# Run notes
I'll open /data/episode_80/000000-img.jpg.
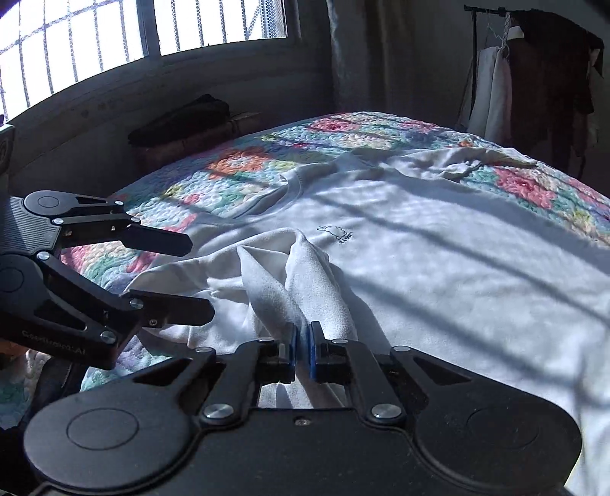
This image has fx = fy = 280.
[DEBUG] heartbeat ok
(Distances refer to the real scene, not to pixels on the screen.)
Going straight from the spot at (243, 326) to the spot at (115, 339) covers 15.4 cm.
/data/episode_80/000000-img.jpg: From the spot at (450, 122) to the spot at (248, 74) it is 95.9 cm.
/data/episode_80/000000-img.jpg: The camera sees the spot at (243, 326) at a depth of 25.2 cm.
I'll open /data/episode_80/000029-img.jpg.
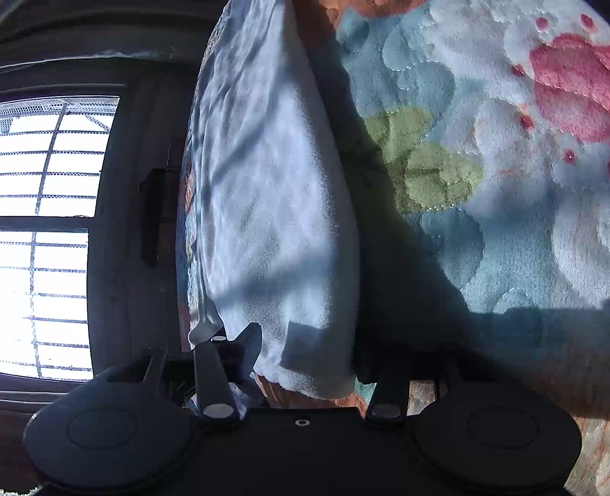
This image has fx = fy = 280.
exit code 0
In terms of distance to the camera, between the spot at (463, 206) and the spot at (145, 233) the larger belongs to the spot at (145, 233).
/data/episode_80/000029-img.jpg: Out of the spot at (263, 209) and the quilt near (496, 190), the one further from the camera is the spot at (263, 209).
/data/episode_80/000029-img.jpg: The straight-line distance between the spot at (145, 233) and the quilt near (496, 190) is 92.2 cm.
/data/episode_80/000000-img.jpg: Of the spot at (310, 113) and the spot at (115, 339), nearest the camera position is the spot at (115, 339).
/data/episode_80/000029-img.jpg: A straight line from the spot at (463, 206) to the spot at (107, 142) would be 140.5 cm long.
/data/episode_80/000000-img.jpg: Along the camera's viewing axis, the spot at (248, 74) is 98.8 cm out.
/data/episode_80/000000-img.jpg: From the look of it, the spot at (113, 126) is 75.2 cm from the camera.
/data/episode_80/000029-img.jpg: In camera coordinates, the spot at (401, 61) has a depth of 9.8 cm.
